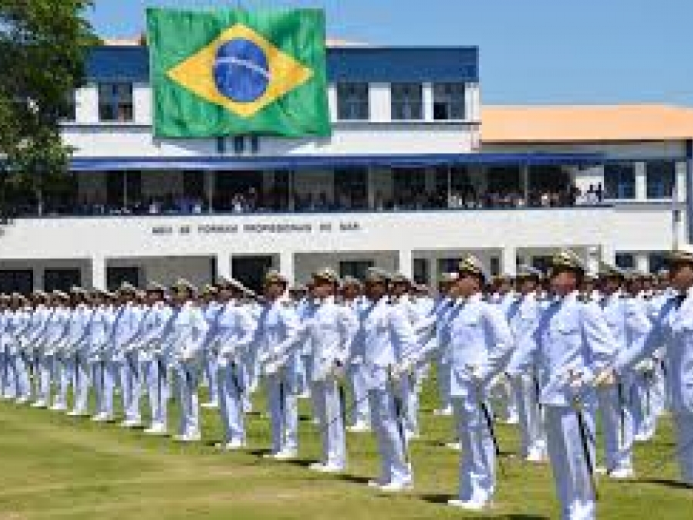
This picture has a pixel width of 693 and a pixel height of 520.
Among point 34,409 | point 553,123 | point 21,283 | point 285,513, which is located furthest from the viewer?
point 553,123

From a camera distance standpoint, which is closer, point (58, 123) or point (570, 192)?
point (58, 123)

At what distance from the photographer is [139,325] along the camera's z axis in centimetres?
2659

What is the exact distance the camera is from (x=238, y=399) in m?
22.5

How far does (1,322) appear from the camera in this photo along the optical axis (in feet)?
122

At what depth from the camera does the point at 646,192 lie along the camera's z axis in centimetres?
7614

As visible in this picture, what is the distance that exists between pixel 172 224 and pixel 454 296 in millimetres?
50972

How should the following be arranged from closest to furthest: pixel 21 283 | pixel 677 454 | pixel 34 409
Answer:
pixel 677 454
pixel 34 409
pixel 21 283

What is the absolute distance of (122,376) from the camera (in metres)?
27.6

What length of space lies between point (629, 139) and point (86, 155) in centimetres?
2369

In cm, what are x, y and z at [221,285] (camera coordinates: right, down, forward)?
(-169, 35, 2351)

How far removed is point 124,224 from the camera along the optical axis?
66.2m

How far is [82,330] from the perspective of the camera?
100 feet

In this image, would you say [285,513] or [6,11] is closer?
[285,513]

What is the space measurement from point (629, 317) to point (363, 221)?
4774 centimetres

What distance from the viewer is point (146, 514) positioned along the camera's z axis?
1583 centimetres

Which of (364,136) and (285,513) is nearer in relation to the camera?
(285,513)

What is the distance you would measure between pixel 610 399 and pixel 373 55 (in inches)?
2177

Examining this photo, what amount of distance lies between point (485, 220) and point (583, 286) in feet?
179

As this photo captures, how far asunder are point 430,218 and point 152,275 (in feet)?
36.9

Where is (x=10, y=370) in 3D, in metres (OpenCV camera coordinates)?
(-7.23, 2.37, 37.11)

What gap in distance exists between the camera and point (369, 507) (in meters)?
15.7

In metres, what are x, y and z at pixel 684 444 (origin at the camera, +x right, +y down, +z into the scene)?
(2.19, 1.19, 11.20)
